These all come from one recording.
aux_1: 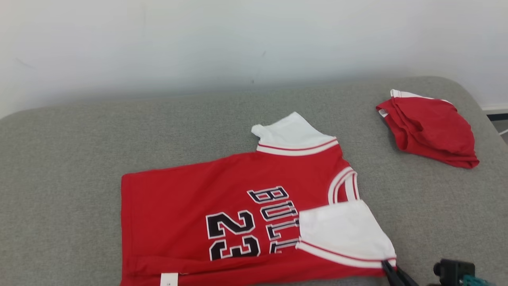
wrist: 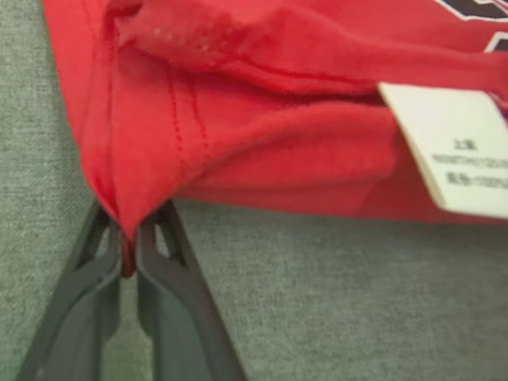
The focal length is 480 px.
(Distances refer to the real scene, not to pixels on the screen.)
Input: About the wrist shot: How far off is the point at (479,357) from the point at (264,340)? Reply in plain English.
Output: The distance from the point at (264,340) to the point at (479,357) is 2.2 in.
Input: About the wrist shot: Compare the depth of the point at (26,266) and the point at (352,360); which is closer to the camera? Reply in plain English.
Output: Of the point at (26,266) and the point at (352,360), the lower depth value goes to the point at (26,266).
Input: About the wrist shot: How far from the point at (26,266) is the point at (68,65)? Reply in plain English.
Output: A string stretched from the point at (68,65) to the point at (26,266) would measure 2.1 in.
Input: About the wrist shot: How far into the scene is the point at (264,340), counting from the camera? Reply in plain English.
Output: The photo places the point at (264,340) at a depth of 4.6 in.
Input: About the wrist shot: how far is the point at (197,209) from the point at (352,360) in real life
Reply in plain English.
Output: From the point at (352,360) to the point at (197,209) it is 2.0 in.
